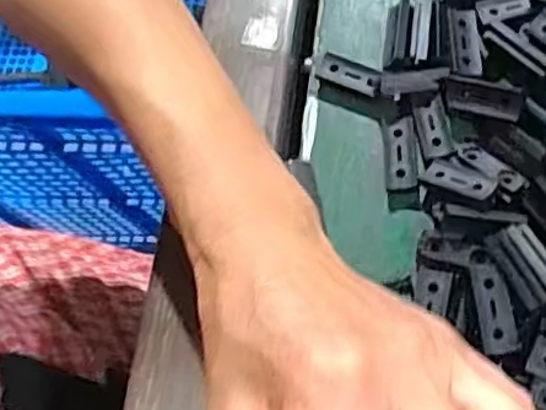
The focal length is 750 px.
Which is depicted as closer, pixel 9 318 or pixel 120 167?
pixel 9 318

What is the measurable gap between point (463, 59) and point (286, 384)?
0.624 ft

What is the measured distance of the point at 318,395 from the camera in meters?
0.210

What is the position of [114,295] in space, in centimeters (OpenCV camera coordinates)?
(-9.8, 5.7, 51.3)

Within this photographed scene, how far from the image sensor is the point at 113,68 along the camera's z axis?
0.304m

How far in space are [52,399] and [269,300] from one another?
0.741ft

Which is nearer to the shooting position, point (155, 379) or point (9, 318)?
point (155, 379)

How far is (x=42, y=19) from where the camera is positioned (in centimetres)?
32.9

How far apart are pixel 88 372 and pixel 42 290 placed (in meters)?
0.071

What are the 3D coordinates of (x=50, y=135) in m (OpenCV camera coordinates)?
(-0.195, -0.064, 0.717)

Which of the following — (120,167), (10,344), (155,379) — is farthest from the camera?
(120,167)

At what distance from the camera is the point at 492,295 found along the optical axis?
0.294 m

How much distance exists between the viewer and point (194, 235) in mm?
271

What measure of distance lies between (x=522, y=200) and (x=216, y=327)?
143 millimetres

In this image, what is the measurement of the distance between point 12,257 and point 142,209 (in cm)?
36.9

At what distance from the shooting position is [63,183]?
0.831 meters

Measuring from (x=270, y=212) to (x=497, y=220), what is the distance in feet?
0.325

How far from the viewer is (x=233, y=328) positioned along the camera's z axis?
241 millimetres

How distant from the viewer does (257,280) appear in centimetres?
25.0

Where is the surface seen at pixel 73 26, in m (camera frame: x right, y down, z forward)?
(-0.078, -0.073, 0.315)

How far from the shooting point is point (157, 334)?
1.074 feet

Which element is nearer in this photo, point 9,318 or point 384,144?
point 384,144

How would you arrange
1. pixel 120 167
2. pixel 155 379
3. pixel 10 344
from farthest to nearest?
pixel 120 167 > pixel 10 344 > pixel 155 379
